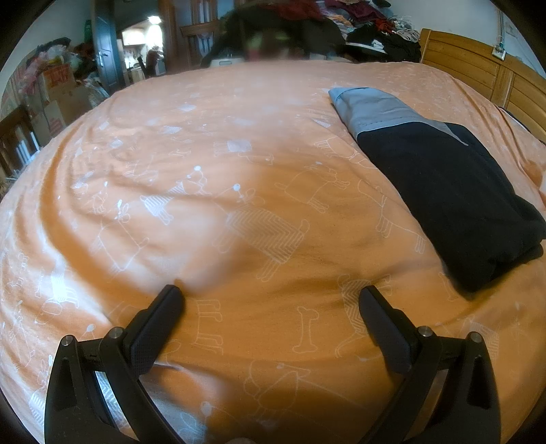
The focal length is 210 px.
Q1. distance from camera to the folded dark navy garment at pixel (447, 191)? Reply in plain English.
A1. It's roughly 12.9 cm from the lens.

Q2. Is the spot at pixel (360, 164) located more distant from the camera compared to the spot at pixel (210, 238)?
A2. yep

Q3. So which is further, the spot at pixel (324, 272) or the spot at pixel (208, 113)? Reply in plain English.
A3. The spot at pixel (208, 113) is farther.

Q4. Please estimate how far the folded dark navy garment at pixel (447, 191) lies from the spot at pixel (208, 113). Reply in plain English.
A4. ~32.2 cm

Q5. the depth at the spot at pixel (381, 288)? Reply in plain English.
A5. 10.4 cm or so.

